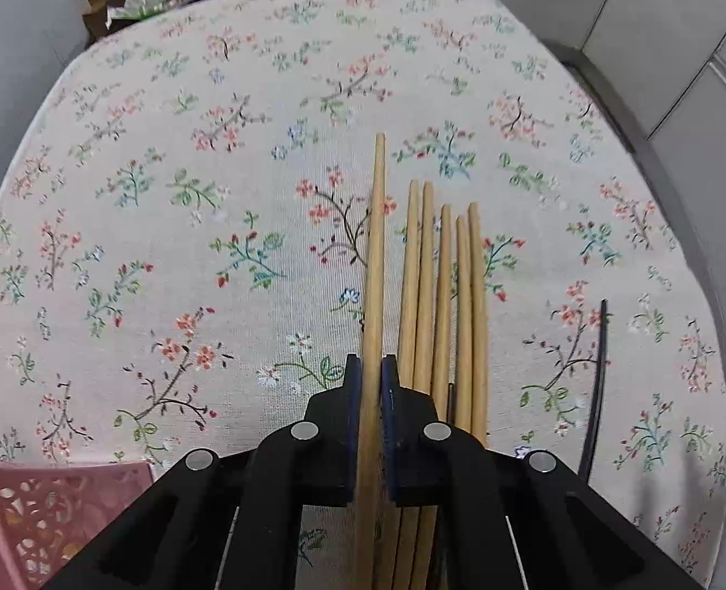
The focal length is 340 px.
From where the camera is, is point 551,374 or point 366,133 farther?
point 366,133

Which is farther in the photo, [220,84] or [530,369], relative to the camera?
[220,84]

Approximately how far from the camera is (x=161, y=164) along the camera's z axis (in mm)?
179

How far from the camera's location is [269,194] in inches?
6.82

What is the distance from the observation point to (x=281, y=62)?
0.693 ft

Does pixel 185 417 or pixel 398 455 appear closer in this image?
pixel 398 455

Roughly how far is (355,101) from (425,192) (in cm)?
8.5

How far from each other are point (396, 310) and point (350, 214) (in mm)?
55

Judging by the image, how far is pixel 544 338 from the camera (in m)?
0.152

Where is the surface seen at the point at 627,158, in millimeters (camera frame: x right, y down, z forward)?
(214, -109, 196)

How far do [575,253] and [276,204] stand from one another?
6.74 inches

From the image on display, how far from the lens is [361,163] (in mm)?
182

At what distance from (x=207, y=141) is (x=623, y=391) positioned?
0.950 ft

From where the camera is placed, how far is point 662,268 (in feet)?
0.546

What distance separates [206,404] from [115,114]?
245 millimetres

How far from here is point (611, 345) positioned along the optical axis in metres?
0.150

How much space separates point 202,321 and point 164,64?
25.2 centimetres

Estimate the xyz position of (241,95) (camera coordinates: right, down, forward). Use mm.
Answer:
(-87, -140, 199)

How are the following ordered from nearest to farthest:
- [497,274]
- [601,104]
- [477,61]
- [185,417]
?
[185,417]
[497,274]
[477,61]
[601,104]

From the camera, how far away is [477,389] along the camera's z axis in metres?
0.140

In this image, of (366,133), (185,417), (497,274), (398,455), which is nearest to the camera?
(398,455)

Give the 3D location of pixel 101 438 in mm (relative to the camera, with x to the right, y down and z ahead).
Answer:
(-138, 77, 127)

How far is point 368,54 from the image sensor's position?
0.708ft
